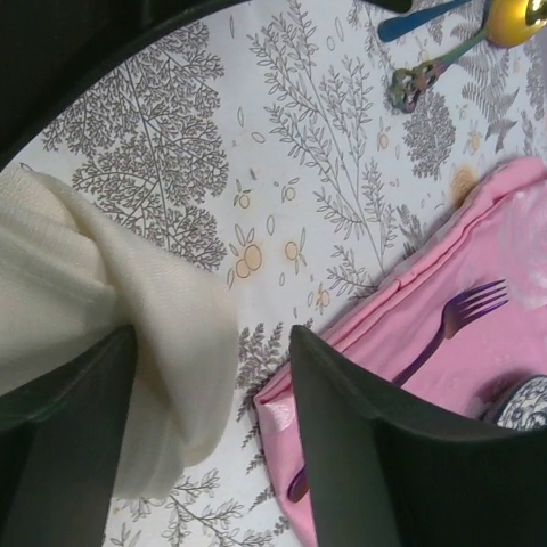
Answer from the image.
(1) Is the spoon @ [515, 22] less than 30 in from the gripper's fingertips?
Solution: yes
(2) How far is the cream napkin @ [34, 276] displaced sideways from the gripper fingers? Give it in inches. Use a full sentence.
Solution: With respect to the gripper tips, the lateral displacement of the cream napkin is 2.1 in to the left.
